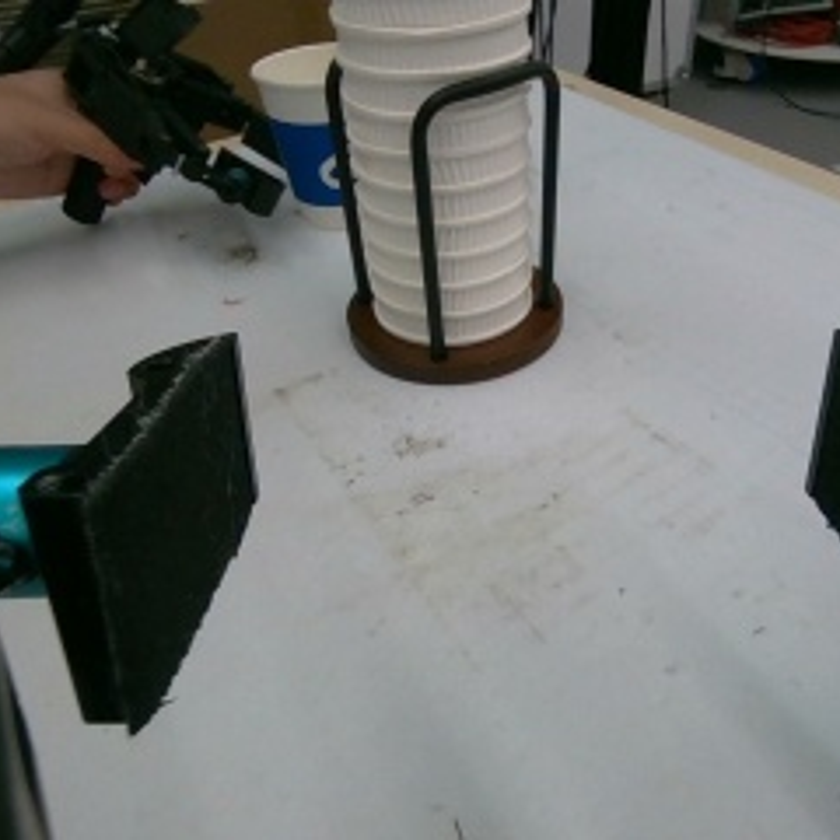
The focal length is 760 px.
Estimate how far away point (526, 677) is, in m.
0.232
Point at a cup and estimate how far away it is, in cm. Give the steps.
Location: (288, 75)
Endpoints: (291, 52), (299, 202)
Apparent size = √((299 - 291)² + (202 - 52)²) = 150 px
True size ≈ 8.5 cm
Depth = focal length · true size / apparent size = 760 · 8.5 / 150 = 43.1 cm
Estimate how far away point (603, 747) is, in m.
0.214
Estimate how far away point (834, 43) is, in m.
2.605
